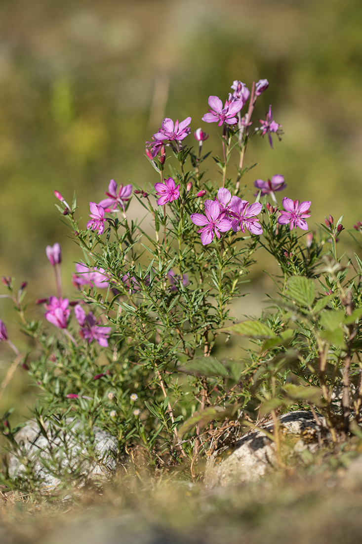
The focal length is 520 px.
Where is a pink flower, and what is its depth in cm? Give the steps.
Position in the image: (211, 222)
Edge pixels: (205, 245), (215, 200)
Apparent span = √((215 - 205)² + (245 - 200)²) = 46 px
True span ≈ 3.0 cm
Distance = focal length × true span / apparent span = 520 × 3.0 / 46 = 33.9 cm
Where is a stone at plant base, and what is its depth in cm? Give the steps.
Position in the image: (263, 449)
Edge pixels: (204, 479), (323, 420)
Apparent span = √((323 - 204)² + (479 - 420)²) = 133 px
True span ≈ 8.8 cm
Distance = focal length × true span / apparent span = 520 × 8.8 / 133 = 34.4 cm
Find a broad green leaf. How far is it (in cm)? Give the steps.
Position in the image: (208, 417)
Edge pixels: (179, 429), (239, 404)
Apparent span = √((239 - 179)² + (429 - 404)²) = 65 px
True span ≈ 4.0 cm
Distance = focal length × true span / apparent span = 520 × 4.0 / 65 = 32.0 cm
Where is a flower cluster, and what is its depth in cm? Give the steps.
Position in the image: (227, 216)
Edge pixels: (192, 222), (261, 210)
Apparent span = √((261 - 192)² + (222 - 210)²) = 70 px
True span ≈ 4.6 cm
Distance = focal length × true span / apparent span = 520 × 4.6 / 70 = 34.2 cm
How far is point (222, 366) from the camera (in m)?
0.327
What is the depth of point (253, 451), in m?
0.347
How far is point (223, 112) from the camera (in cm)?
36.5
